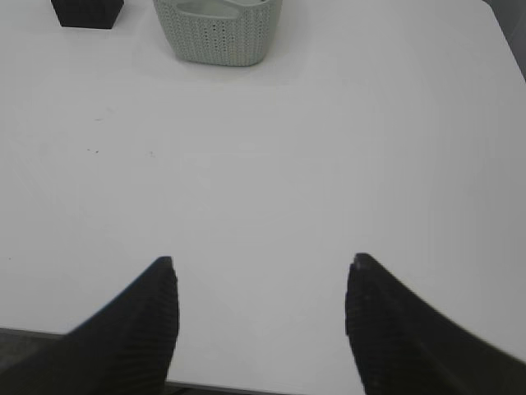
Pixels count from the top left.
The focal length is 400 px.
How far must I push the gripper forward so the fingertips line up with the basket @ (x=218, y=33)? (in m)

0.403 meters.

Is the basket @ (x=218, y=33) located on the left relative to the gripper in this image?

Yes.

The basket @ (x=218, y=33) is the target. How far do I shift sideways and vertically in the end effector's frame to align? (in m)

Left 0.042 meters, up 0.036 meters.

